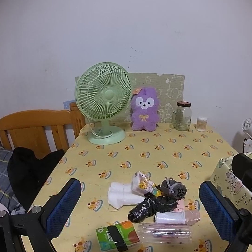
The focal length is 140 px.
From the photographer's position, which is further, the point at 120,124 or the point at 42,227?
the point at 120,124

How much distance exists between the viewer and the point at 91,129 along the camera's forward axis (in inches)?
28.64

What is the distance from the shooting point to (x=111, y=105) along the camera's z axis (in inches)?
19.71

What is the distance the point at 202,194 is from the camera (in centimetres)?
8.6

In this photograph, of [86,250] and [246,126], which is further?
[246,126]

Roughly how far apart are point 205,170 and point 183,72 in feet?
1.76

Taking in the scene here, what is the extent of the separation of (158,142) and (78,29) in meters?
0.73

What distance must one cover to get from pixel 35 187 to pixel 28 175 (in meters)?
0.08

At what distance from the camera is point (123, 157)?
48.8 cm

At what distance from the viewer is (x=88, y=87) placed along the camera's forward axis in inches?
17.83

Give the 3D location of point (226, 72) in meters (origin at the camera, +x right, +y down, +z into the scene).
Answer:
(0.582, -0.340, 0.656)

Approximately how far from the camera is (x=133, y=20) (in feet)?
1.98

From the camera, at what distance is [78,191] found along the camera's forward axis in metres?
0.10

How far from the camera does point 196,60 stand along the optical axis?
0.66 meters

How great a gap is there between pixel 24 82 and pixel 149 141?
86.3cm

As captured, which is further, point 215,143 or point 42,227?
point 215,143

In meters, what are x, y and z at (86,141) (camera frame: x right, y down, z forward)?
(-0.179, 0.066, 0.625)
